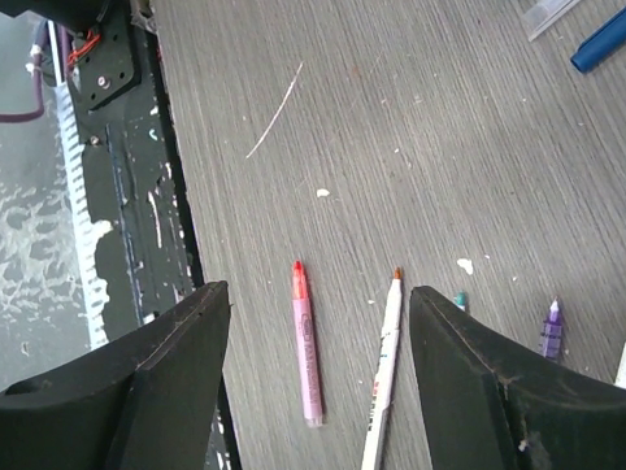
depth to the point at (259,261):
0.364 metres
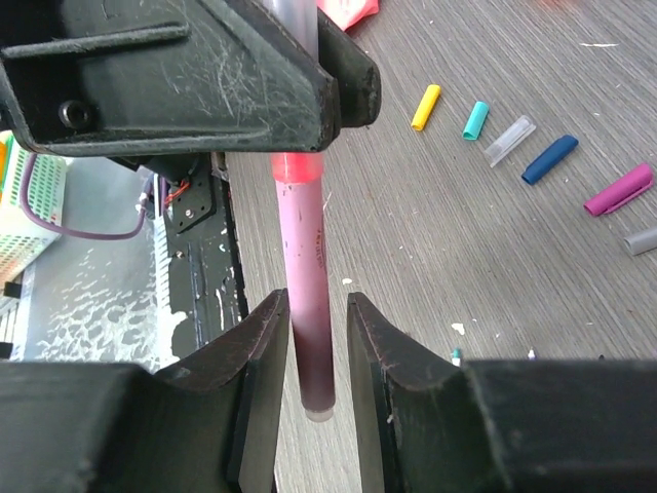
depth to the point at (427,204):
0.342 metres
